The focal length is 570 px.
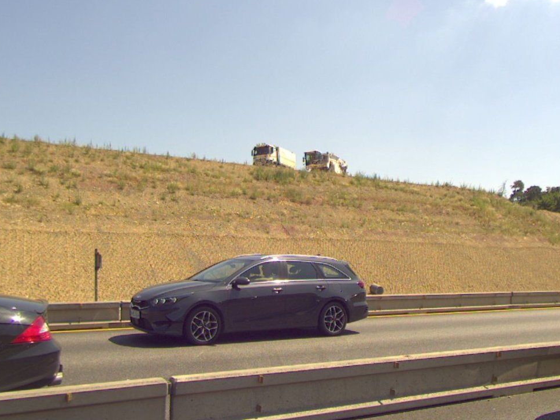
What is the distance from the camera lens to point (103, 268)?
34.1 m

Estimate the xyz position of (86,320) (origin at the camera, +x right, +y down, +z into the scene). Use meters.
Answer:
(-1.79, 0.98, 5.17)

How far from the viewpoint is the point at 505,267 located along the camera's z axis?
53.7 m

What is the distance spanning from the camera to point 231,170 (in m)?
60.1

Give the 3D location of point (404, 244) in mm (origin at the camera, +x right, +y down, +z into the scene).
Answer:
(11223, 3033, 51143)

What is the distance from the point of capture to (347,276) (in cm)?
1090

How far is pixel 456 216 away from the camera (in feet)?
230

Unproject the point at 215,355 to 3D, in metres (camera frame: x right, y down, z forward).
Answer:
(-0.91, 1.98, 7.94)

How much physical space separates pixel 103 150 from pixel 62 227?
1906 centimetres

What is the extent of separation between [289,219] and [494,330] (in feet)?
124

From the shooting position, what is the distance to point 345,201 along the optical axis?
62040 mm

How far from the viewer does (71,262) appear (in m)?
33.7

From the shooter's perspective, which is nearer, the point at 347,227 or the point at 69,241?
the point at 69,241

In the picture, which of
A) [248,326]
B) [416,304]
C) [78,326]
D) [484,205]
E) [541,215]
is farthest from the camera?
[541,215]

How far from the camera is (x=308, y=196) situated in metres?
60.0

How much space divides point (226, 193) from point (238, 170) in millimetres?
6513

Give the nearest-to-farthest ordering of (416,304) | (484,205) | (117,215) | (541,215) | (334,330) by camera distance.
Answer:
(334,330) < (416,304) < (117,215) < (484,205) < (541,215)

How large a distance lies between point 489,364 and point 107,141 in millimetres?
53542

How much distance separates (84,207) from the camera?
44192 millimetres

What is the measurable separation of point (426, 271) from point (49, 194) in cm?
3101

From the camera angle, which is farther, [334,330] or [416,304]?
[416,304]

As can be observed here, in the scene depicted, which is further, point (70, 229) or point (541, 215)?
point (541, 215)

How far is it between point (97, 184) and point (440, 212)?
1613 inches
